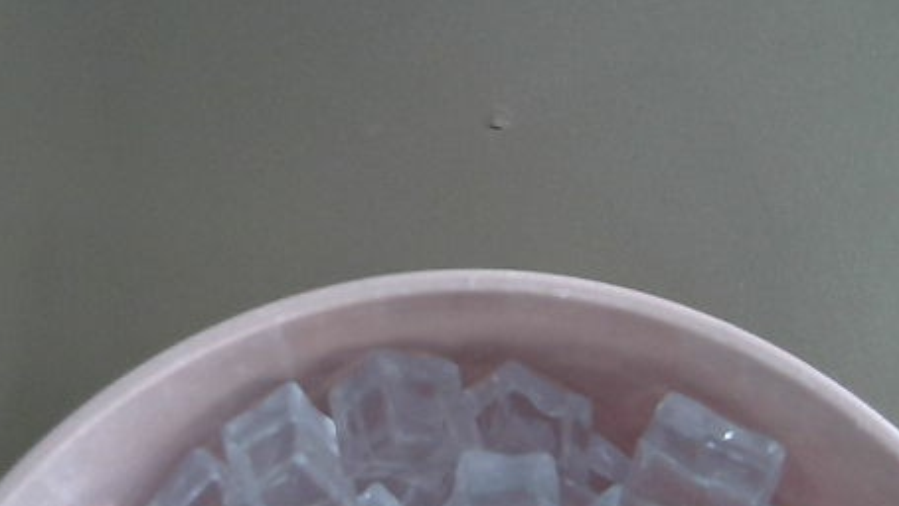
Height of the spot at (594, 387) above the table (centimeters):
4
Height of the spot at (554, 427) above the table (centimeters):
4
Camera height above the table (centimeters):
25
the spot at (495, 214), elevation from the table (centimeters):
0
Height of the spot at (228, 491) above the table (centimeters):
5
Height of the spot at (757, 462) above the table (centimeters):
6
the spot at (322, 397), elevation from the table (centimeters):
5
